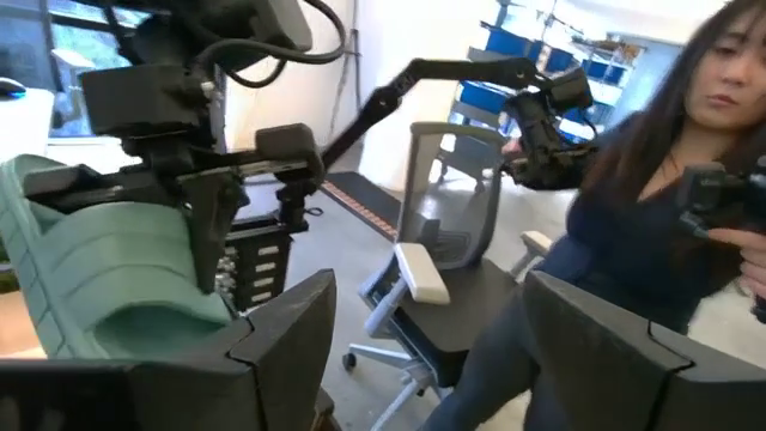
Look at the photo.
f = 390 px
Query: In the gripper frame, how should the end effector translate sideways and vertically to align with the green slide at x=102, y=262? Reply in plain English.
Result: Move the gripper 17.7 centimetres left and 4.6 centimetres down.
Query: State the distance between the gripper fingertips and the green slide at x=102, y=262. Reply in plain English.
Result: Close to 21.1 centimetres.
